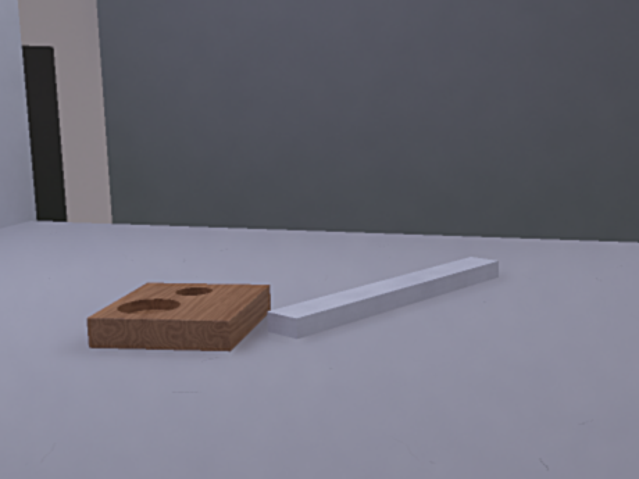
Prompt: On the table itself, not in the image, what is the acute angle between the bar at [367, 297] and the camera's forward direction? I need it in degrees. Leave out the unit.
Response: 45

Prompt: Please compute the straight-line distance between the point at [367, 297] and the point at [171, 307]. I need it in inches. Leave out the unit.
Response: 6

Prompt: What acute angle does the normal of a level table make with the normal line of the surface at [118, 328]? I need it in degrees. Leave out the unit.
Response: 90

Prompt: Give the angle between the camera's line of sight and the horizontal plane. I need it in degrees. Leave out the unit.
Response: 10

